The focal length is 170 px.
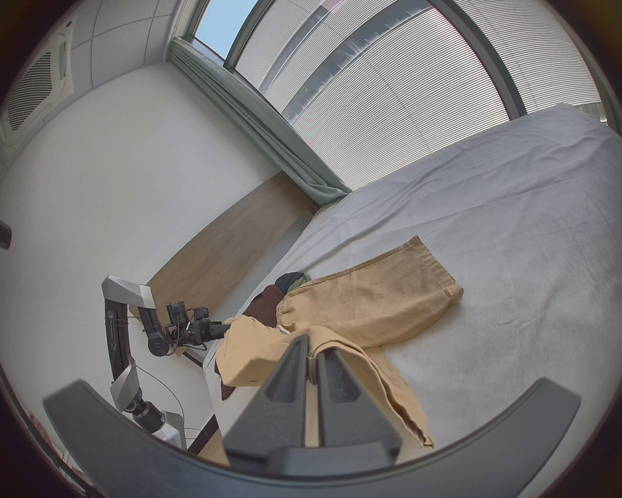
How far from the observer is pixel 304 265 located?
0.759 meters

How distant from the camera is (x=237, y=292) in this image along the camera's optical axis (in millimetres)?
986

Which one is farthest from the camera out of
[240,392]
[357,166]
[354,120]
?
[357,166]

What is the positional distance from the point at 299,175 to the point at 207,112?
102.8 cm

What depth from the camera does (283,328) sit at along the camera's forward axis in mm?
455

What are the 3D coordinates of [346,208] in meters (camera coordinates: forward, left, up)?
(0.995, -0.219, 0.245)

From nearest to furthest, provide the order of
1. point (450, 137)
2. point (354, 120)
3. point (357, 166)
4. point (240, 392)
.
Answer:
point (240, 392)
point (450, 137)
point (354, 120)
point (357, 166)

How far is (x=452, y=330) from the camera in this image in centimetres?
19.2

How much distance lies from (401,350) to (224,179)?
133.7 cm

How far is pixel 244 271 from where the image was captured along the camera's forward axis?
3.330ft

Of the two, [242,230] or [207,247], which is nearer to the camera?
[207,247]

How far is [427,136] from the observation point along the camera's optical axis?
0.783 metres

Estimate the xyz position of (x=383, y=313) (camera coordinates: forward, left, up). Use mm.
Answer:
(294, -140, -121)

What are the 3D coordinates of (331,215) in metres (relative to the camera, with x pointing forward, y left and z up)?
(1.098, -0.141, 0.225)

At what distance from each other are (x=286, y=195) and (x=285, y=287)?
0.931 m

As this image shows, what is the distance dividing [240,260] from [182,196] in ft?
1.882

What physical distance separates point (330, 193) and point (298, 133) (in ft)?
1.792

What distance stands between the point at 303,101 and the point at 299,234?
1027mm

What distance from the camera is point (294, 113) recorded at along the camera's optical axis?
1.073m

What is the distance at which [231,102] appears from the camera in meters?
1.014

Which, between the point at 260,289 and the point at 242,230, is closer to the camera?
the point at 260,289

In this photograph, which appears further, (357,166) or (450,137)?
(357,166)

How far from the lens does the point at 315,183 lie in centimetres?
126.4
